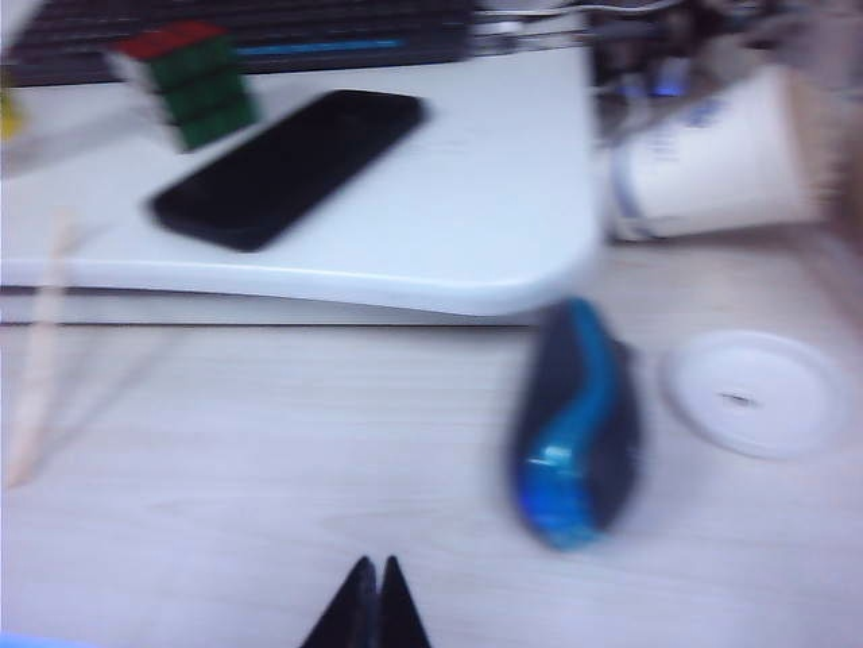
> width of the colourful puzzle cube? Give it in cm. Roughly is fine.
My estimate is 6 centimetres.
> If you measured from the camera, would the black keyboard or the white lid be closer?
The white lid is the nearer one.
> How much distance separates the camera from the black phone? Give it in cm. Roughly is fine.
31 centimetres, roughly.
